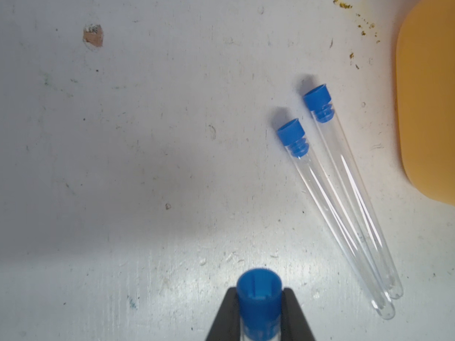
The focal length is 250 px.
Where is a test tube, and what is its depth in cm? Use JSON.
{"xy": [318, 100], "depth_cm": 16.0}
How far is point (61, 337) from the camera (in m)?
0.134
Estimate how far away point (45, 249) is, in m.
0.130
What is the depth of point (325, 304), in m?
0.180
